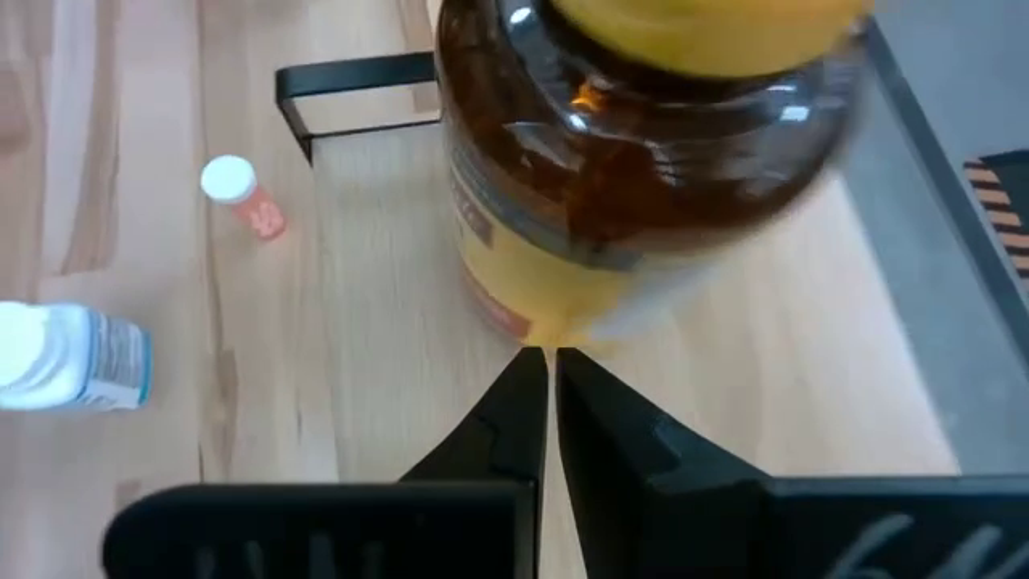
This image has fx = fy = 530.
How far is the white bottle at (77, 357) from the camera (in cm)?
25.7
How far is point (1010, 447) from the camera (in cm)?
124.6
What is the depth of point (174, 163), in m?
0.350
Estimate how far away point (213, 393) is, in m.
0.306
